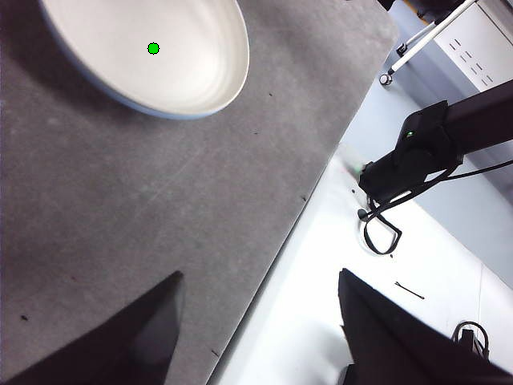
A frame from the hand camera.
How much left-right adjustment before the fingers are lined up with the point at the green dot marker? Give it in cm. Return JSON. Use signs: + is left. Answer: {"left_cm": 12}
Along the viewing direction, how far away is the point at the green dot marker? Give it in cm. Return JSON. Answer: {"estimate_cm": 40}
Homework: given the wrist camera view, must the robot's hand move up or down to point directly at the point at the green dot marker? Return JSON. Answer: {"estimate": "up"}
